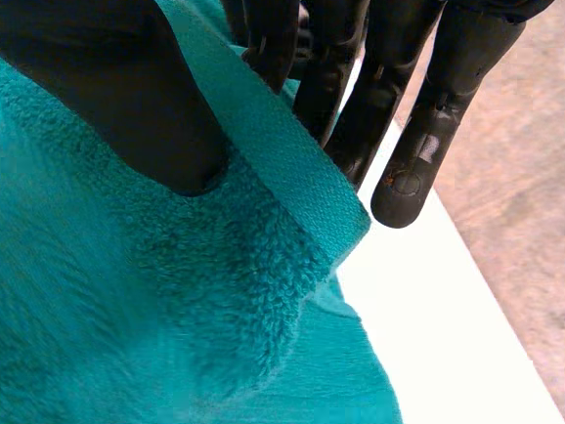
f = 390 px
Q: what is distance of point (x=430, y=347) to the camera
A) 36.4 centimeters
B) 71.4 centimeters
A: A
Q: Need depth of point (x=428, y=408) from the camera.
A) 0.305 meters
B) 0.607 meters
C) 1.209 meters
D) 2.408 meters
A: A
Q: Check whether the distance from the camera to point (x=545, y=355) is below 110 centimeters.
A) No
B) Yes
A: B
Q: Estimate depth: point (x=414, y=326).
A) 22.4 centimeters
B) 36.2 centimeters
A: B
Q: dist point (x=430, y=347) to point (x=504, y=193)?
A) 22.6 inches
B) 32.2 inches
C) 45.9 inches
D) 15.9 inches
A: D
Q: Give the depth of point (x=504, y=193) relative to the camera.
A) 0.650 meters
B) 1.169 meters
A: A
